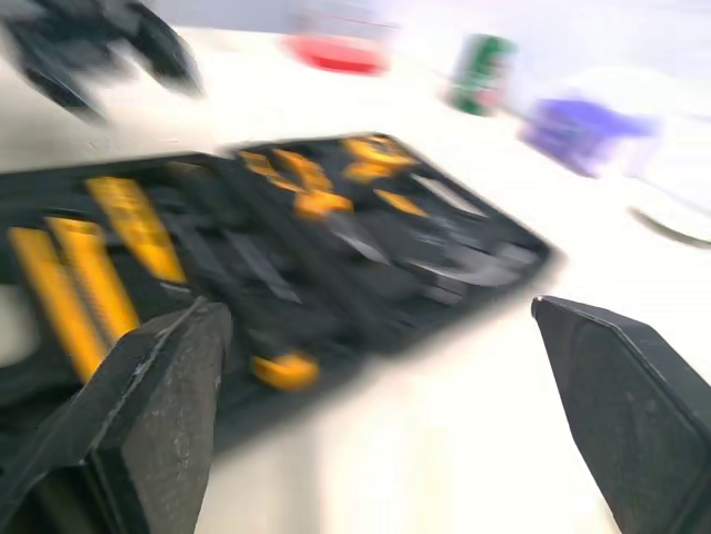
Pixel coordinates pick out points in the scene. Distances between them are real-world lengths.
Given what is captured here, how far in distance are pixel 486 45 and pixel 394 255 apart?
529mm

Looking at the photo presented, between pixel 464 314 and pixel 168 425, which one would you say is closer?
pixel 168 425

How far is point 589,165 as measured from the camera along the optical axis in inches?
23.63

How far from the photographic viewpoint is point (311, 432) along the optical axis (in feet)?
0.690

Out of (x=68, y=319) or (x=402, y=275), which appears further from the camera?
(x=402, y=275)

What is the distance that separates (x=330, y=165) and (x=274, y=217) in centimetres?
10.8

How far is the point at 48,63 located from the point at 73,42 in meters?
0.025

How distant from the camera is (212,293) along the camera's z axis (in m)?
0.246

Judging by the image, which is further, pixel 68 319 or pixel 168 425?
pixel 68 319

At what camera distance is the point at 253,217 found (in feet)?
0.999

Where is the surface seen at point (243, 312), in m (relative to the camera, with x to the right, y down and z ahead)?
(-0.059, 0.023, 0.232)

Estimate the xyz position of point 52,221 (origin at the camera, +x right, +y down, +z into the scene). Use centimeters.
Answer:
(-18.0, -2.7, 26.0)

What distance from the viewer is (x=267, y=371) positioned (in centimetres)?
21.1

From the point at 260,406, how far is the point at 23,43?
232mm

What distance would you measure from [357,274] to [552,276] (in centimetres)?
20.0

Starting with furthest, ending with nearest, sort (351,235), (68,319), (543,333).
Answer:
(351,235) > (68,319) > (543,333)

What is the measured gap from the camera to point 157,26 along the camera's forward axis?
263mm

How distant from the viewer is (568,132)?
0.617m

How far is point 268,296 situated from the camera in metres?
0.253

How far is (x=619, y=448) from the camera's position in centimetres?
7.0

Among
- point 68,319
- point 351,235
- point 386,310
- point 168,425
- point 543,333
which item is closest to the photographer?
point 168,425

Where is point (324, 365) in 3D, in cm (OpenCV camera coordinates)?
(-1.6, 5.1, 22.8)

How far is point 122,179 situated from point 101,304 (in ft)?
0.411
